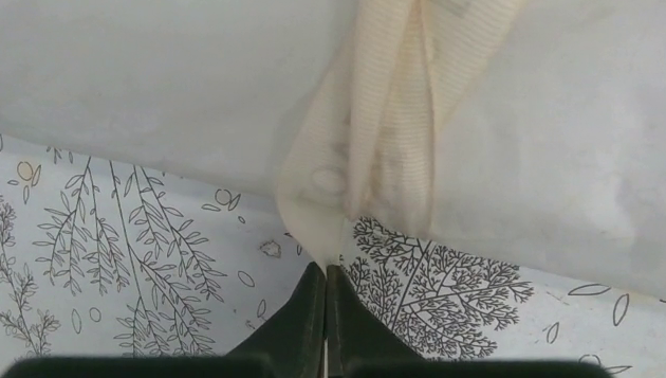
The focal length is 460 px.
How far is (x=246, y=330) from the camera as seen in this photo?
0.544 ft

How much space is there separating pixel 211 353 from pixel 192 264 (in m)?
0.04

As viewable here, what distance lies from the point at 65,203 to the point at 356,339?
14.0cm

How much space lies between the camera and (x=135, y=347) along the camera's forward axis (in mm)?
182

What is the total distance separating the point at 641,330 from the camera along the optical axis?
0.13 m

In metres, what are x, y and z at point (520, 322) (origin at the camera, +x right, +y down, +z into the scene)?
(0.059, 0.042, 0.139)

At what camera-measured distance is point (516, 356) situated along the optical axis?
142 mm

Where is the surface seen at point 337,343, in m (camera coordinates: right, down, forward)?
(0.001, 0.029, 0.083)

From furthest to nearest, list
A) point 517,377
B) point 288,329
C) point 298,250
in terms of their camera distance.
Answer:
point 298,250
point 288,329
point 517,377

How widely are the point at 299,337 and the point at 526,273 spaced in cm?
8.2

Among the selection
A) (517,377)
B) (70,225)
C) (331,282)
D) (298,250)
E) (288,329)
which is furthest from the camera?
(70,225)

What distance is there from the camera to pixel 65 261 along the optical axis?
18.0cm

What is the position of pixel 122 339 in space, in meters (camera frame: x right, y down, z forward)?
(-0.086, 0.061, 0.182)

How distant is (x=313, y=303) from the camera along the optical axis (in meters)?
0.10

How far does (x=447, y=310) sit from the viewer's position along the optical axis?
144 millimetres

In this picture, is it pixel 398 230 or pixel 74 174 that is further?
pixel 74 174

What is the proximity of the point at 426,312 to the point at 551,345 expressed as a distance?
39 mm

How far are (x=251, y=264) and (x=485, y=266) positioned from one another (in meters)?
0.08

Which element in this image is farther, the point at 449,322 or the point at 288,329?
the point at 449,322

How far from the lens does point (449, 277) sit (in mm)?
141

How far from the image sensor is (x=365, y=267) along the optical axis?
14.8 cm

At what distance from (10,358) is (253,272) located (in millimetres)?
136

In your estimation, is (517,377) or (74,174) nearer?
(517,377)
